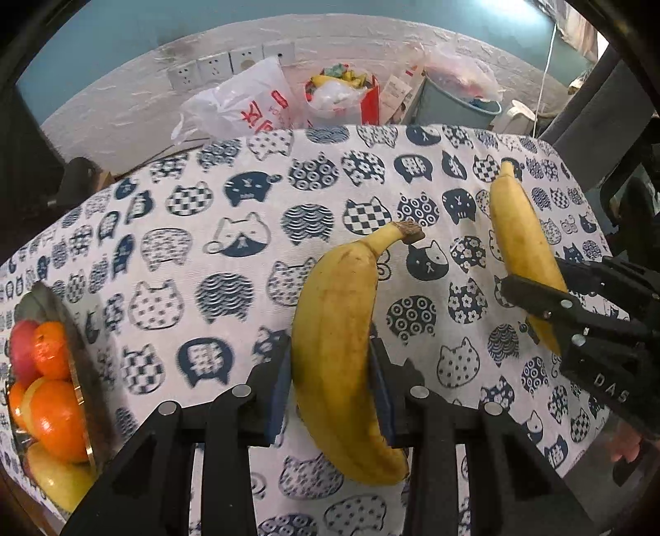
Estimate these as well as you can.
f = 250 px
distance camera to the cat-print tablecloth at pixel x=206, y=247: 171 millimetres
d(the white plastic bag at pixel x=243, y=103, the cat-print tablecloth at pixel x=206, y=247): 474 millimetres
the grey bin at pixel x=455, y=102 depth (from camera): 458 millimetres
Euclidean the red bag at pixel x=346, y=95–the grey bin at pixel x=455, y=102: 285 millimetres
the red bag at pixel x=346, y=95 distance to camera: 424 millimetres
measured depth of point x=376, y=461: 95 millimetres
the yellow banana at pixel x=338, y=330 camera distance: 104 millimetres
